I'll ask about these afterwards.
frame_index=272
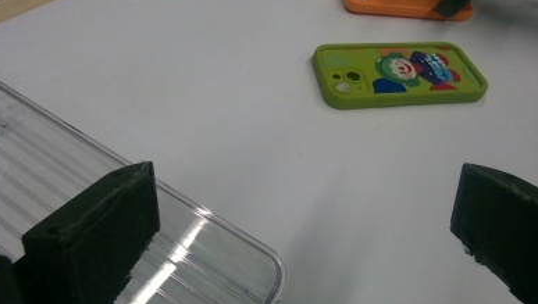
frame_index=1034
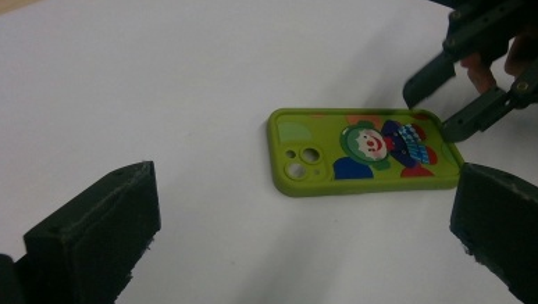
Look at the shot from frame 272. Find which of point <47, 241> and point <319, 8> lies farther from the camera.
Point <319, 8>.
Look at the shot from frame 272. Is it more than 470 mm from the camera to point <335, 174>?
no
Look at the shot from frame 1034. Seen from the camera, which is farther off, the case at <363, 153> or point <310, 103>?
Point <310, 103> is the more distant one.
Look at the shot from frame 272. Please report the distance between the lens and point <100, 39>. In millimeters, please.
Estimated at 294 mm.
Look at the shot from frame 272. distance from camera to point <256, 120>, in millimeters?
The depth is 240 mm.
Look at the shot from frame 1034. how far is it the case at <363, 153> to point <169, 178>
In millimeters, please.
Roughly 141 mm in a straight line.
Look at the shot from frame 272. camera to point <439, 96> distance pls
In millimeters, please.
254 mm or so.
